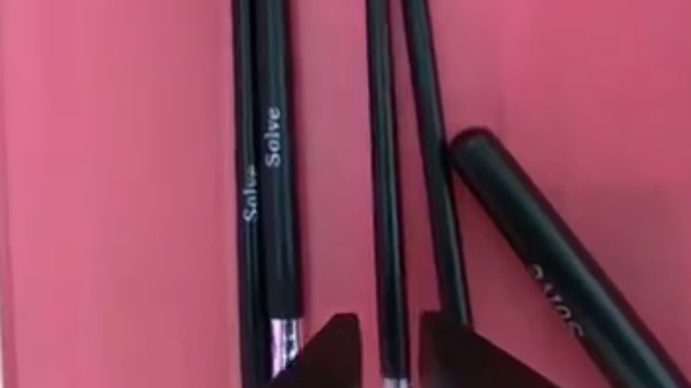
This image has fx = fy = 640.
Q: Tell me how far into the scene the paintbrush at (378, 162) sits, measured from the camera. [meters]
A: I'd say 0.126 m.
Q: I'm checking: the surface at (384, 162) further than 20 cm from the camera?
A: no
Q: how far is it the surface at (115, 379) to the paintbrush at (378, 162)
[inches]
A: 2.9 in
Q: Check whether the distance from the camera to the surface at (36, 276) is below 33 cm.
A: yes
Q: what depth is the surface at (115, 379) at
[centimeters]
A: I'd estimate 13.8 cm.
